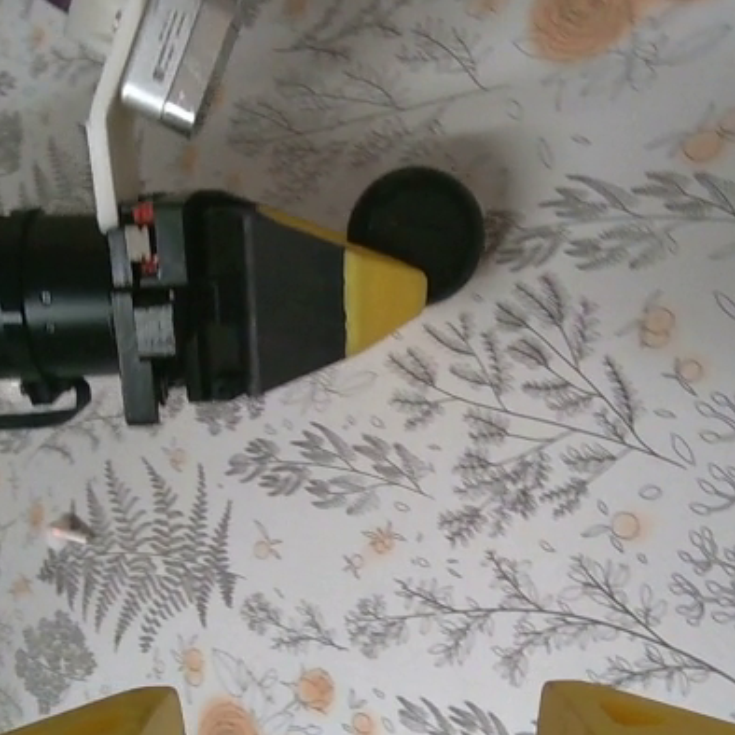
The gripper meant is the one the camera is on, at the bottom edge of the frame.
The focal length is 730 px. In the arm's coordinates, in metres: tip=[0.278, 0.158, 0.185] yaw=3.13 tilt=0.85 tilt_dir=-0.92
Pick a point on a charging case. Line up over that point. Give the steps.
Charging case: pixel (416, 230)
Spot straight below the gripper: (666, 631)
Error right in the picture ≈ -0.060 m
Error up in the picture ≈ 0.138 m
Picture right, in the arm's axes = (cos(yaw), sin(yaw)) = (cos(3.13), sin(3.13)) = (-1.000, 0.012)
Picture up, in the arm's axes = (-sin(yaw), cos(yaw)) = (-0.012, -1.000)
Move = error right × picture right + error up × picture up = -0.060 × (-1.000, 0.012) + 0.138 × (-0.012, -1.000) = (0.058, -0.139) m
New position = tip + move = (0.278, 0.158) + (0.058, -0.139) = (0.336, 0.019) m
Distance to move = √(0.058² + (-0.139)²) = 0.151 m
Already lined up (within 0.02 m)? 0.151 ≥ 0.02, so no
